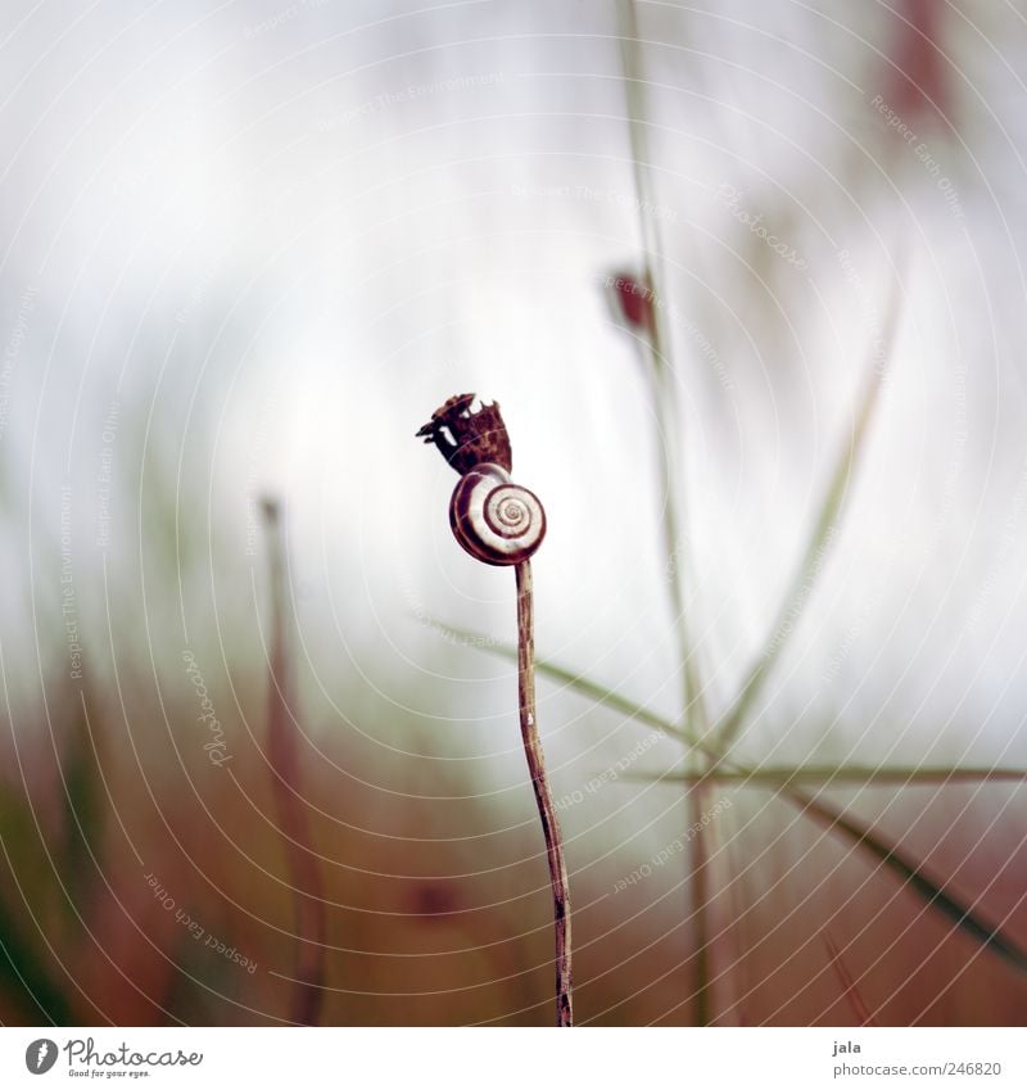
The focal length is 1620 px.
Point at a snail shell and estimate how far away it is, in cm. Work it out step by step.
Pixel: (496, 516)
Edge pixels: (464, 475), (528, 556)
Size in pixels = √((528 − 464)² + (556 − 475)²) = 103 px
Actual size ≈ 1.5 cm
Distance = focal length × actual size ÷ size in pixels = 1620 × 1.5 ÷ 103 = 23.6 cm
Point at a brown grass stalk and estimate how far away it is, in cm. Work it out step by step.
Pixel: (543, 795)
Edge pixels: (520, 564), (570, 1022)
Size in pixels = √((570 − 520)² + (1022 − 564)²) = 461 px
Actual size ≈ 7.0 cm
Distance = focal length × actual size ÷ size in pixels = 1620 × 7.0 ÷ 461 = 24.6 cm
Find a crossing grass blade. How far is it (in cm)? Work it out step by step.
Pixel: (818, 537)
Edge pixels: (725, 752), (899, 294)
Size in pixels = √((899 − 725)² + (752 − 294)²) = 490 px
Actual size ≈ 8.0 cm
Distance = focal length × actual size ÷ size in pixels = 1620 × 8.0 ÷ 490 = 26.4 cm
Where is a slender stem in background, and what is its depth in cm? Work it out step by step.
Pixel: (290, 792)
Edge pixels: (267, 500), (313, 1023)
Size in pixels = √((313 − 267)² + (1023 − 500)²) = 525 px
Actual size ≈ 8.3 cm
Distance = focal length × actual size ÷ size in pixels = 1620 × 8.3 ÷ 525 = 25.6 cm
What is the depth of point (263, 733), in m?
0.26
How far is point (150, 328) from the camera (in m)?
0.26
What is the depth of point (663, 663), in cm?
26.2
